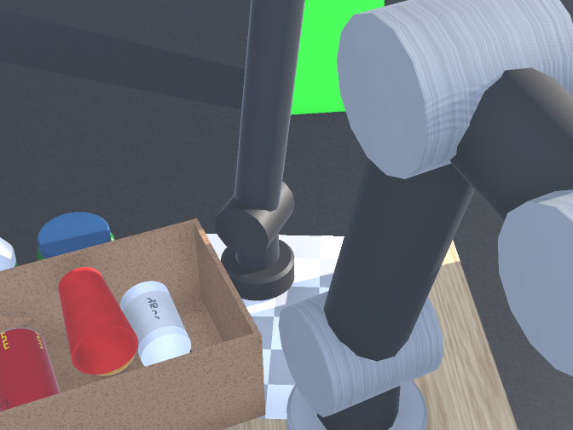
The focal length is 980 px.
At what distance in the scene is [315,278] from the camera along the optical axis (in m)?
1.21

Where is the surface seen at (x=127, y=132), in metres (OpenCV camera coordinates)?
(-0.439, -0.227, 2.716)

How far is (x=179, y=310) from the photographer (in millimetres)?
1161

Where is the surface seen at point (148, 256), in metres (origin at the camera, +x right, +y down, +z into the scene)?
(-0.155, 0.047, 1.107)

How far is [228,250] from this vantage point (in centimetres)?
119.6

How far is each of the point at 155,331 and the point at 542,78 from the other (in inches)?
21.46

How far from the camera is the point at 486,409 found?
103.9 cm

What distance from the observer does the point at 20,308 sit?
1.08 metres

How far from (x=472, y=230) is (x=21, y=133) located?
1263mm

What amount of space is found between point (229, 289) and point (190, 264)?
0.13 metres

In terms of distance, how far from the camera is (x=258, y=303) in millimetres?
1173

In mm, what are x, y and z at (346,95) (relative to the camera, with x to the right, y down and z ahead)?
(41, -82, 669)

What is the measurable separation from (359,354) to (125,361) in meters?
0.27

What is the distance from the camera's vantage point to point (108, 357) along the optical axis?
40.17 inches

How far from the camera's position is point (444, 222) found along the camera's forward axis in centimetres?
72.0

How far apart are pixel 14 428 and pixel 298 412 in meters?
0.28

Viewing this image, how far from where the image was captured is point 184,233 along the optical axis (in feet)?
3.63
